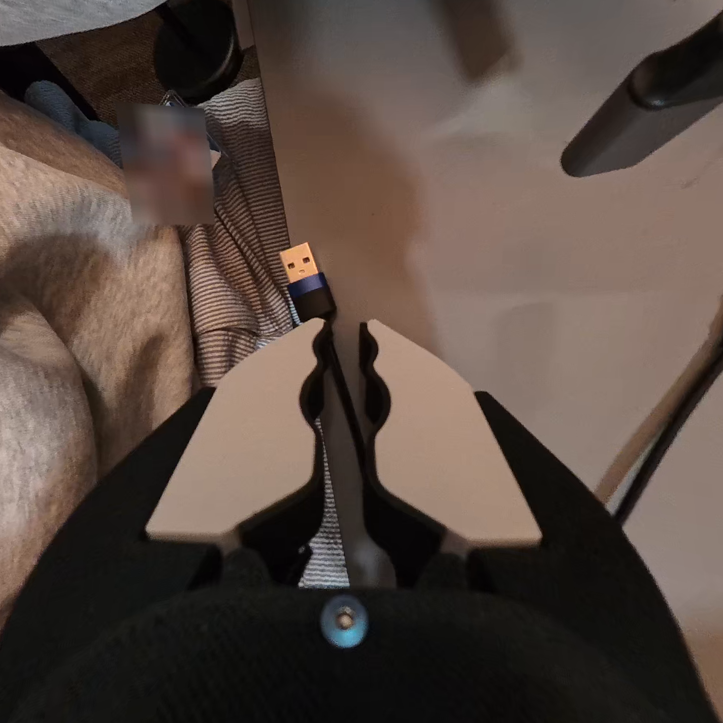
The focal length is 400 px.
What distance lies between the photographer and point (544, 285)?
0.450 ft

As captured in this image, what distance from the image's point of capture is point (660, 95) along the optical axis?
0.064m

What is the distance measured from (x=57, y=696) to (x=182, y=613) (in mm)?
14

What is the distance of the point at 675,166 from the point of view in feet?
0.419

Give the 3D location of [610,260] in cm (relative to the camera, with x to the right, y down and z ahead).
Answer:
(8.2, -3.4, 13.3)

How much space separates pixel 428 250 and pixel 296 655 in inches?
4.99

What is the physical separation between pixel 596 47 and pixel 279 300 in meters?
0.195

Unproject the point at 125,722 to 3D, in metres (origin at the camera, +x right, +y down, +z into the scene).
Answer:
(-0.025, 0.038, 0.043)

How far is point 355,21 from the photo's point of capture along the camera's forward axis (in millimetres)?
147

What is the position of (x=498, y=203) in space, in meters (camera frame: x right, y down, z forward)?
(0.048, -0.057, 0.139)

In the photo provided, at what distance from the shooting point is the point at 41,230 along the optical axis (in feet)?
0.523

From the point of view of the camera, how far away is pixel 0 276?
0.495 ft

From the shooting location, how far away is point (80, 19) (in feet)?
0.542

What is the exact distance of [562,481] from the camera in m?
0.077

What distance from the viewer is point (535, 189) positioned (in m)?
0.136
